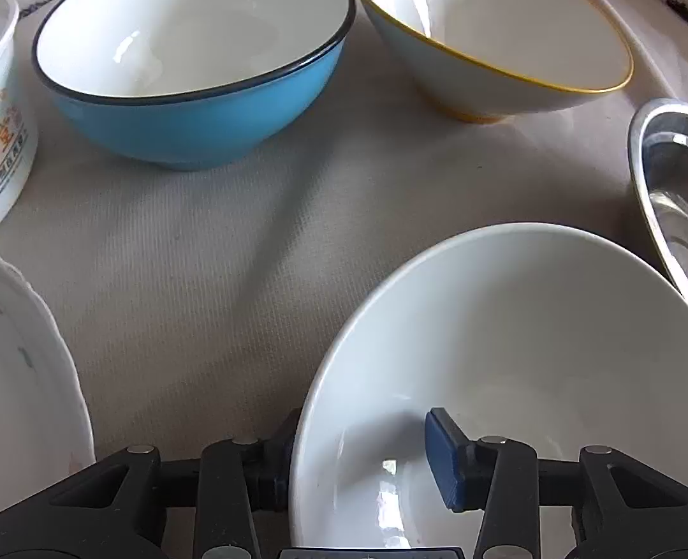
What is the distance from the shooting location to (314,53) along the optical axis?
15.6 centimetres

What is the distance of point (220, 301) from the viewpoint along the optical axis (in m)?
0.182

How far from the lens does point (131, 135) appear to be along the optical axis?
0.157m

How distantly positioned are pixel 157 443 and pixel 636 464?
0.148 meters

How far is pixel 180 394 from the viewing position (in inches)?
6.43

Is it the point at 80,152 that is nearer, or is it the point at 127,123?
the point at 127,123

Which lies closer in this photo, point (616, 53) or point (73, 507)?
point (73, 507)

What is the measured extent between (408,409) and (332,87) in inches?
7.19

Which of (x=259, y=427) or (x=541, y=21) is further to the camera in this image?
(x=541, y=21)

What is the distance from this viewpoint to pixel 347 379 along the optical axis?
4.63 inches

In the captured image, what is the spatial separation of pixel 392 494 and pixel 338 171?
14.5cm

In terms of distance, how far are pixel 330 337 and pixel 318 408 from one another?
7.3cm

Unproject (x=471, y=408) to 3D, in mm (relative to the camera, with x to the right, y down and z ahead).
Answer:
(42, 43, 151)

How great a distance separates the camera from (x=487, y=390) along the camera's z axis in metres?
0.153

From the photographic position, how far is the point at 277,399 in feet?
0.546

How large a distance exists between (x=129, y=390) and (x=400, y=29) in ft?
0.586

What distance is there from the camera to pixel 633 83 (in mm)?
295

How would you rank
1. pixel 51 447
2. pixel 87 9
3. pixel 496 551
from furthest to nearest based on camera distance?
pixel 87 9 → pixel 51 447 → pixel 496 551

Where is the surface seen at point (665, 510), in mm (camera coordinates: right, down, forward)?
(54, 38, 59)

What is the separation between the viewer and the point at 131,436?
15.3 centimetres

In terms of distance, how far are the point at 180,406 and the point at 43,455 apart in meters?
0.060

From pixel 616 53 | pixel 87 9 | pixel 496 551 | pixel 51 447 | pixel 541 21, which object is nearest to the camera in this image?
pixel 496 551

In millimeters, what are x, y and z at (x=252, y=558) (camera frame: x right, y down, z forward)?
(-14, 40, 60)
